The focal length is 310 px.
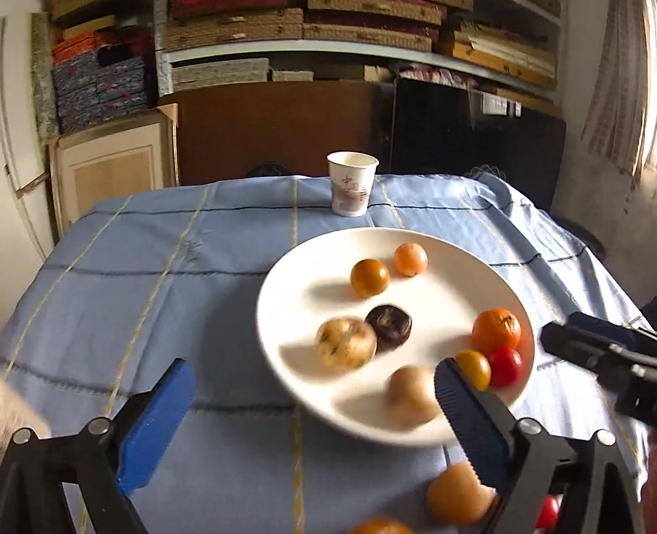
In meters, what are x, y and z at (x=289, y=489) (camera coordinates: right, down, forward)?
(-0.024, 0.146, 0.165)

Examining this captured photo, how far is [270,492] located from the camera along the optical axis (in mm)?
162

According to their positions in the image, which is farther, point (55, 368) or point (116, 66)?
point (116, 66)

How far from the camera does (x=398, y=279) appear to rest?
334mm

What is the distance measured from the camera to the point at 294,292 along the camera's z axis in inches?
11.59

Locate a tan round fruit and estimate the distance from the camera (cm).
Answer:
[411,395], 18.9 cm

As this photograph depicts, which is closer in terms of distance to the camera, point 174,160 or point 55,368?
point 55,368

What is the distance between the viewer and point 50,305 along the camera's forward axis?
0.259m

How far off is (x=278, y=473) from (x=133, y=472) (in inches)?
5.79

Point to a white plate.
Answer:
(299,268)

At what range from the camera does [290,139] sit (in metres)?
1.159

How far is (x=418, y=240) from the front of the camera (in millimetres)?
359

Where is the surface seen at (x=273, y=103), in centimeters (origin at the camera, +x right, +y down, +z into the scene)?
(-20.8, -64.4, 108.1)

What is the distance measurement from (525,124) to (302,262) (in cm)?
142.1

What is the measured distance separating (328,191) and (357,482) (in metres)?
0.446

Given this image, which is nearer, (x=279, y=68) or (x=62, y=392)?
(x=62, y=392)

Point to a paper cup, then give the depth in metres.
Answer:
(351, 183), 0.426 metres

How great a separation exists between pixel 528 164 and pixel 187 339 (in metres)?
1.583

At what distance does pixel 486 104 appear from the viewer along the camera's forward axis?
1070 millimetres

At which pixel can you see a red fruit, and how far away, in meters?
(506, 366), 0.208 meters

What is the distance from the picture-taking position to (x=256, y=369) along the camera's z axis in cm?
24.2
